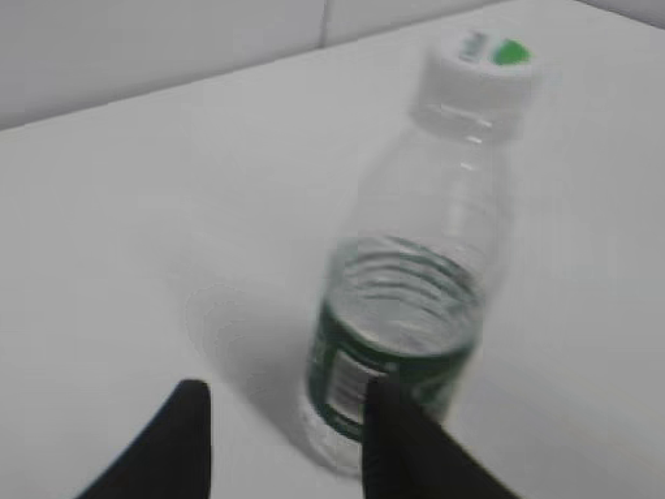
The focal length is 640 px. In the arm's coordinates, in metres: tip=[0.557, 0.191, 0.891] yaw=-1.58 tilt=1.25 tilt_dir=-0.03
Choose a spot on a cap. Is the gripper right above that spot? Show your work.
Cap: at (482, 76)
Going straight down, the gripper lands: below the image
Offset right in the image ~ 0.047 m
Offset up in the image ~ 0.081 m
Image right, in the arm's axes = (cos(yaw), sin(yaw)) = (cos(-1.58), sin(-1.58)) = (-0.009, -1.000)
Image up, in the arm's axes = (-sin(yaw), cos(yaw)) = (1.000, -0.009)
Move = offset right * image right + offset up * image up = 0.047 * (-0.009, -1.000) + 0.081 * (1.000, -0.009) = (0.081, -0.048) m
Target = tip + move = (0.557, 0.191) + (0.081, -0.048) = (0.638, 0.143) m
Distance to move = sqrt(0.081**2 + (-0.048)**2) = 0.094 m
Lined up (within 0.02 m)? 0.094 >= 0.02, so no
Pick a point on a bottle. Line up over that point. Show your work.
Bottle: at (411, 299)
Going straight down, the gripper lands: below the image
Offset right in the image ~ 0.042 m
Offset up in the image ~ 0.070 m
Image right, in the arm's axes = (cos(yaw), sin(yaw)) = (cos(-1.58), sin(-1.58)) = (-0.009, -1.000)
Image up, in the arm's axes = (-sin(yaw), cos(yaw)) = (1.000, -0.009)
Move = offset right * image right + offset up * image up = 0.042 * (-0.009, -1.000) + 0.070 * (1.000, -0.009) = (0.070, -0.043) m
Target = tip + move = (0.557, 0.191) + (0.070, -0.043) = (0.627, 0.148) m
Distance to move = sqrt(0.070**2 + (-0.043)**2) = 0.082 m
Lined up to begin with (within 0.02 m)? 0.082 >= 0.02, so no
